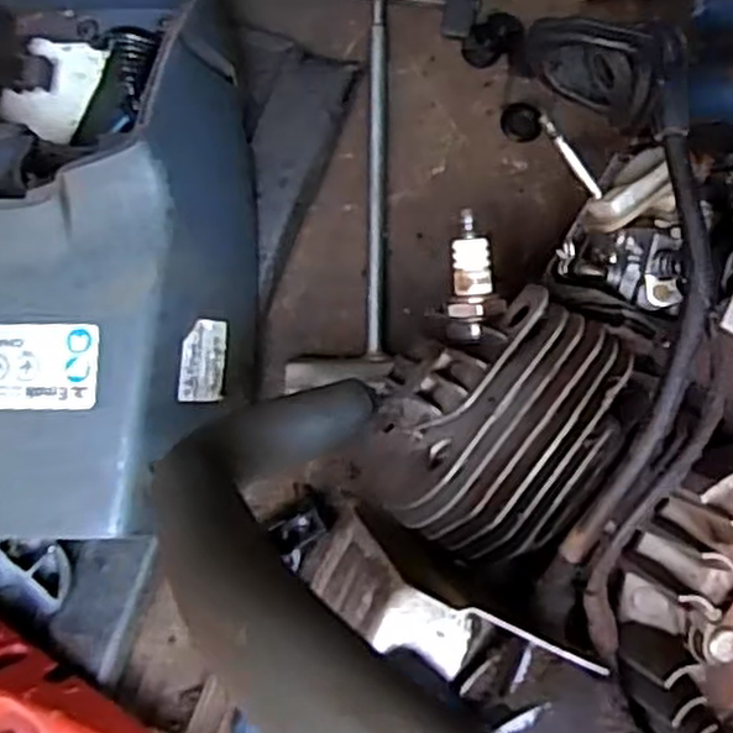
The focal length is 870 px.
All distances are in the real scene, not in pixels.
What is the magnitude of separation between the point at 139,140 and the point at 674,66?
0.637 feet

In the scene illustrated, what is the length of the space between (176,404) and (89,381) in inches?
1.26

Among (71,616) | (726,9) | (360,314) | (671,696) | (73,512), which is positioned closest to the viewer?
(671,696)

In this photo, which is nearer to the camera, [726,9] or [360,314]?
[726,9]

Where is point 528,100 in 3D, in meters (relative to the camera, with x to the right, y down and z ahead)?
(0.080, -0.131, 0.417)

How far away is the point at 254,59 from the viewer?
412 mm

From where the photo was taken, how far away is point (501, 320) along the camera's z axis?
25.7cm

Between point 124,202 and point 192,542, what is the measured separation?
172 millimetres

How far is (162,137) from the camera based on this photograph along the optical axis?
1.101 ft

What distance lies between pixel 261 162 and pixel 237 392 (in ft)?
0.362

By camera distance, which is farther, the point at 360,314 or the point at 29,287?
the point at 360,314

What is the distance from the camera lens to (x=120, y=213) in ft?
1.086

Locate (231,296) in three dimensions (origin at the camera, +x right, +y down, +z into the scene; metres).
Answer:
(-0.054, -0.029, 0.363)

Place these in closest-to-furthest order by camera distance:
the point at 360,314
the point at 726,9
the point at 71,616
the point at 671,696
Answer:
the point at 671,696 < the point at 726,9 < the point at 71,616 < the point at 360,314

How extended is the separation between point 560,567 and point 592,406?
1.77 inches

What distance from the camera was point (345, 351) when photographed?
0.395 metres

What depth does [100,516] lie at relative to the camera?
320 millimetres

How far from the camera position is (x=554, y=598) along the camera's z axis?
0.746ft

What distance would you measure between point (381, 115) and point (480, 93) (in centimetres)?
5.1

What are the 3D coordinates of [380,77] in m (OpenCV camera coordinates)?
(0.007, -0.141, 0.417)

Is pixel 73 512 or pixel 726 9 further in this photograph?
pixel 73 512

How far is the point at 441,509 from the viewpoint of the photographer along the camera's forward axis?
236 millimetres

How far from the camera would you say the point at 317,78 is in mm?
406
